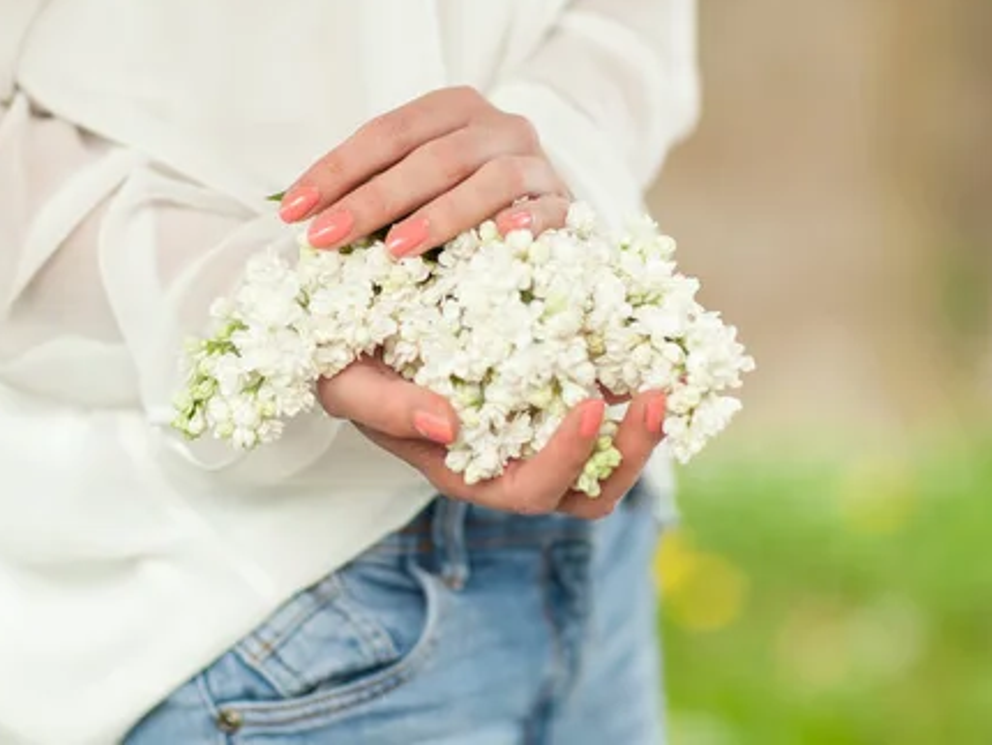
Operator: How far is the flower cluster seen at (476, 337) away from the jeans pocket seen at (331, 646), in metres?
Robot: 0.26 metres
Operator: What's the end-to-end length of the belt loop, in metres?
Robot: 0.05 metres
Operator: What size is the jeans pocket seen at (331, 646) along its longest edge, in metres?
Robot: 0.14 metres
